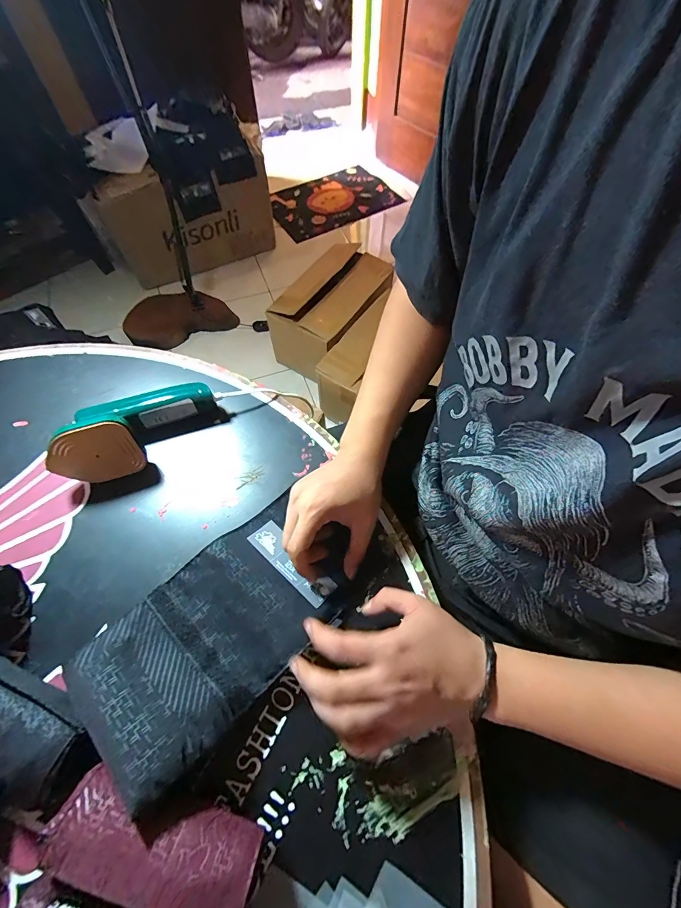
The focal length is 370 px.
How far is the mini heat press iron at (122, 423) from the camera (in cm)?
44.7
